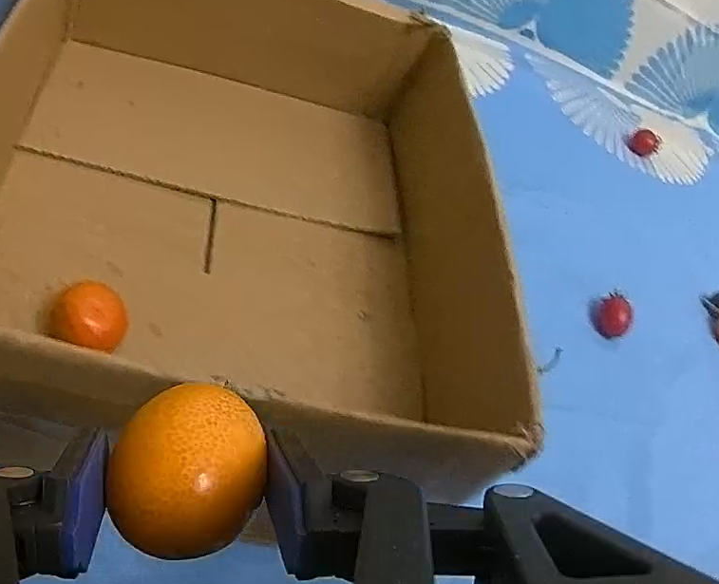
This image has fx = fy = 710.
estimated depth of the spot at (x=168, y=191) = 17.3 inches
camera-to-spot at (x=558, y=494) distance = 17.7 inches
camera depth of the spot at (x=136, y=1) = 18.4 inches
